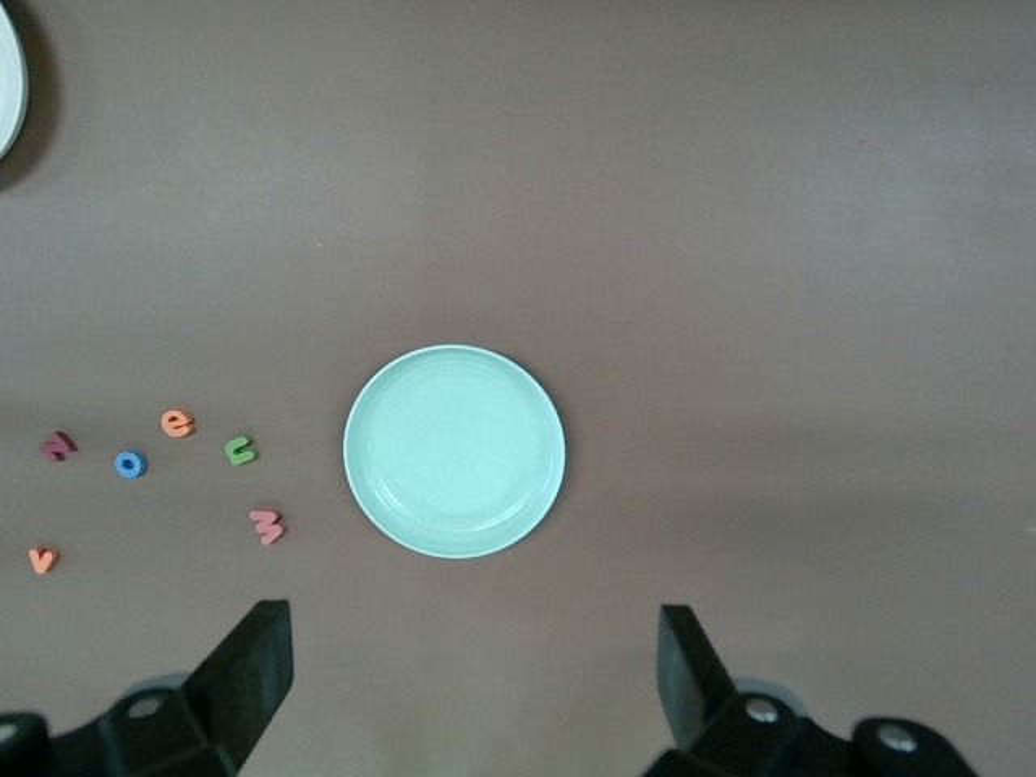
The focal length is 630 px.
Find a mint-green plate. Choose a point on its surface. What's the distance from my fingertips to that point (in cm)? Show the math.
Where the fingertips would meet: pixel (480, 619), depth ~ 16.4 cm
Mint-green plate: pixel (454, 454), depth ~ 58.3 cm
Forward = object depth - fingertip depth = 58.3 - 16.4 = 41.9 cm
Right of the fingertips ~ -5.2 cm
Down from the fingertips ~ -0.1 cm
Total distance = sqrt(forward**2 + right**2 + down**2) = sqrt(41.9**2 + (-5.2)**2 + (-0.1)**2) = 42.2 cm
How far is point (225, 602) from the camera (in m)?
0.620
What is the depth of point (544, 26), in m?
0.518
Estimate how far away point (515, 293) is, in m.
0.559
